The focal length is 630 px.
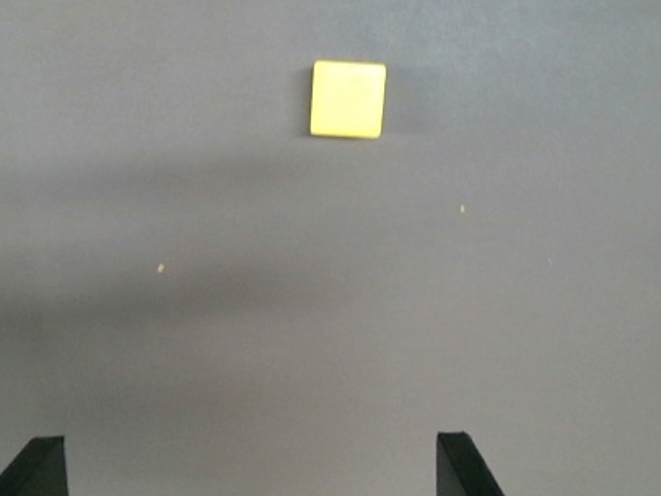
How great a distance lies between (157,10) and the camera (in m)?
0.458

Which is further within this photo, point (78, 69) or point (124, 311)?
point (124, 311)

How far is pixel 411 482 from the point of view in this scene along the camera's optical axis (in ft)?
1.804

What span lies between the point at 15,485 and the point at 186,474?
45.7 centimetres

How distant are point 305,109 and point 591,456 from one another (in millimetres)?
370

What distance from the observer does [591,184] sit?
48.7 centimetres

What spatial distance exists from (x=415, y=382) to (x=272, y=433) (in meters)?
0.129

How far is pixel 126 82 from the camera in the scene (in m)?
0.471

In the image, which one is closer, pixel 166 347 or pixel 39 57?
pixel 39 57

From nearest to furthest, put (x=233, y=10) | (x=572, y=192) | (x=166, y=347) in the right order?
(x=233, y=10), (x=572, y=192), (x=166, y=347)

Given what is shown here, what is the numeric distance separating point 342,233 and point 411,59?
14.2 cm

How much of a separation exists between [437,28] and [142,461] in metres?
0.433

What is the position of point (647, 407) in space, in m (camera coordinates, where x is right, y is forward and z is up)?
(0.256, 0.531, -0.129)

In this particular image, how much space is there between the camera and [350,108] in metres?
0.432

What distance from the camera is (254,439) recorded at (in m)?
0.543

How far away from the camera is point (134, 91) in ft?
1.551

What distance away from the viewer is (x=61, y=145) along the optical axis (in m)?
0.483

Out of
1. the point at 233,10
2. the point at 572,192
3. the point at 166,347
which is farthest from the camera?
the point at 166,347

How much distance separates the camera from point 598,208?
0.492m

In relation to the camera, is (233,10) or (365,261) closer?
(233,10)

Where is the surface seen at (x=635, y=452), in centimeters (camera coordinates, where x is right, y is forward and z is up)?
(25.1, 54.1, -16.9)

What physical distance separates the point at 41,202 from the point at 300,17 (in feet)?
0.831

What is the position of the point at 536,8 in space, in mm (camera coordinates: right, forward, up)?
(149, 457, 174)
